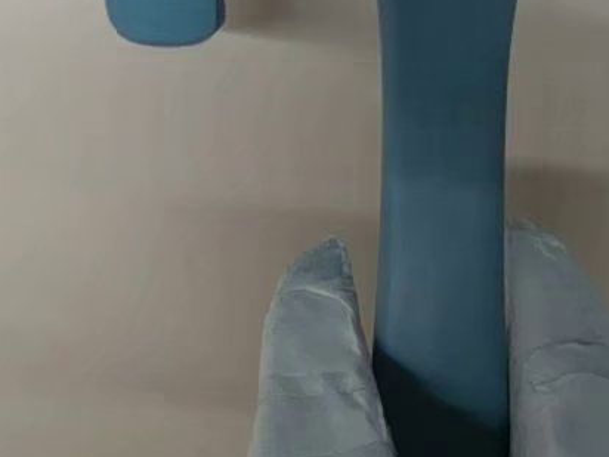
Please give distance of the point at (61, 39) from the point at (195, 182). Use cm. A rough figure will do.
It's about 4 centimetres.
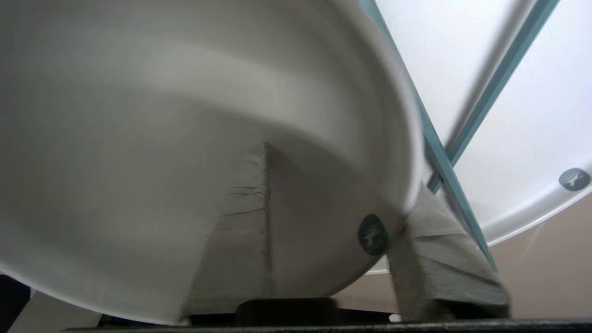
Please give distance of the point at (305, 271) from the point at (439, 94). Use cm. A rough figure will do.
It's about 9 centimetres.
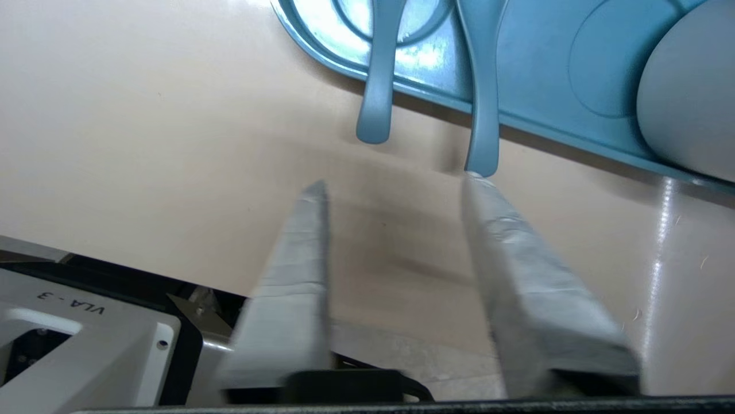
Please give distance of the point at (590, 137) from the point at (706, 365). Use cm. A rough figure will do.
It's about 28 centimetres.
